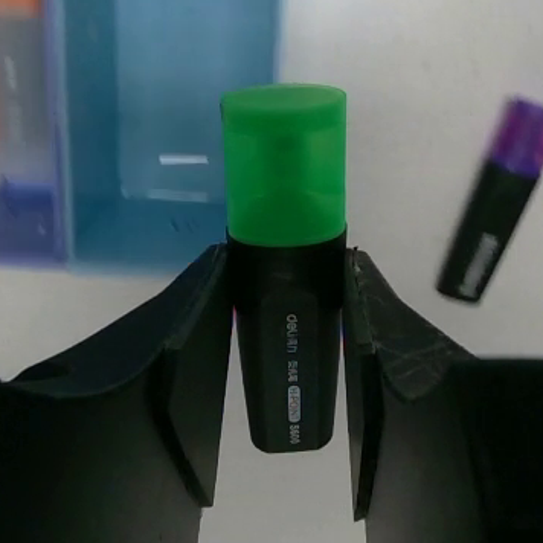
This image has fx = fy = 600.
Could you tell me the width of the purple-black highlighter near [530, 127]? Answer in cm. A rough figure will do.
around 3 centimeters
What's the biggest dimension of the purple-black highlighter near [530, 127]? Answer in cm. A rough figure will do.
around 10 centimeters
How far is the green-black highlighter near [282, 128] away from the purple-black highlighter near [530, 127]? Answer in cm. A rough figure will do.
around 18 centimeters
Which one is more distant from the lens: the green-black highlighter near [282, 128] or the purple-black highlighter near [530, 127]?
the purple-black highlighter
